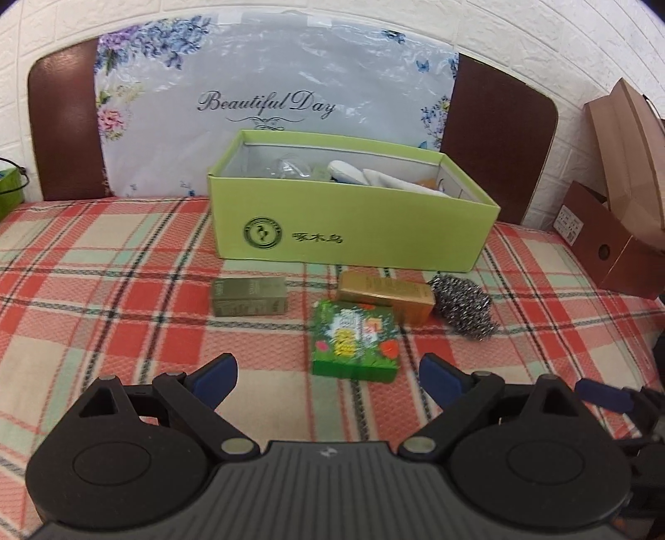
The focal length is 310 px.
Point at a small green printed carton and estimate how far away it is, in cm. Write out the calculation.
Position in the image: (354, 338)
Endpoints: (314, 337), (398, 345)
Apparent span = √((398 - 314)² + (345 - 337)²) = 84 px
Real span ≈ 6.2 cm
Distance from the camera = focal length · real span / apparent span = 310 · 6.2 / 84 = 22.9 cm
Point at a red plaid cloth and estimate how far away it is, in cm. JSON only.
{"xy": [104, 285], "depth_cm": 24.2}
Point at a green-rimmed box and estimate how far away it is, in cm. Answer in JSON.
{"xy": [262, 218], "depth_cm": 26.6}
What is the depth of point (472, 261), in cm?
31.9
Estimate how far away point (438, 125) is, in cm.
36.7
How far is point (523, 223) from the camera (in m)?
0.510
